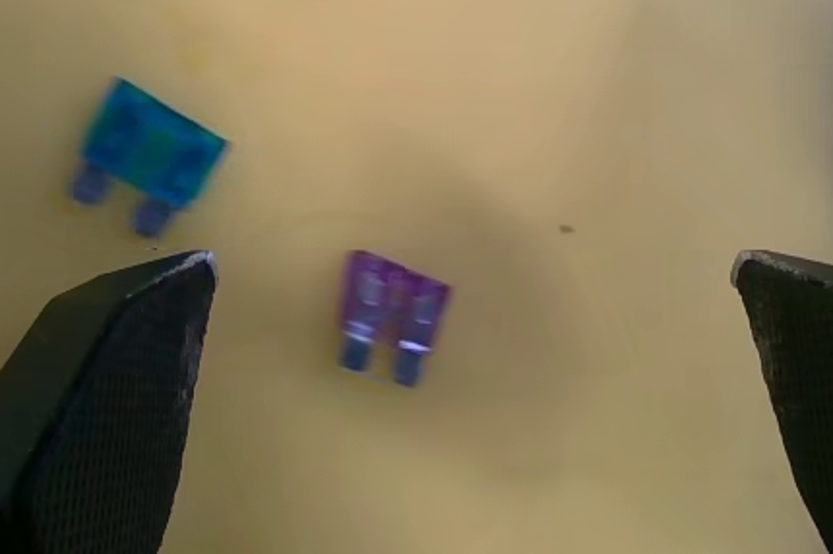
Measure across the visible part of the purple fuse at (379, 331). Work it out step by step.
True size: about 1.8 cm
Endpoints: (366, 370), (403, 266)
Size in the image = sqrt((403 - 366)^2 + (370 - 266)^2) = 110 px
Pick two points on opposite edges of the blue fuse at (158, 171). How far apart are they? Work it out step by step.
True size: about 1.8 cm
Endpoints: (85, 131), (201, 195)
Size in the image = sqrt((201 - 85)^2 + (195 - 131)^2) = 132 px
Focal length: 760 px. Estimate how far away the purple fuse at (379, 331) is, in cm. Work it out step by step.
Depth = focal length * true size / size in the image = 760 * 1.8 / 110 = 12.4 cm
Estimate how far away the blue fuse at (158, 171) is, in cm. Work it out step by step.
Depth = focal length * true size / size in the image = 760 * 1.8 / 132 = 10.4 cm
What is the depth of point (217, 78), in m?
0.123
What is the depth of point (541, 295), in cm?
14.1
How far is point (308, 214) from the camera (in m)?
0.123
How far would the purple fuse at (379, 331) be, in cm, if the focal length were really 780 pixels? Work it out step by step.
Depth = focal length * true size / size in the image = 780 * 1.8 / 110 = 12.8 cm
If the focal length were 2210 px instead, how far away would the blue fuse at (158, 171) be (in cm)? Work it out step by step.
Depth = focal length * true size / size in the image = 2210 * 1.8 / 132 = 30.1 cm
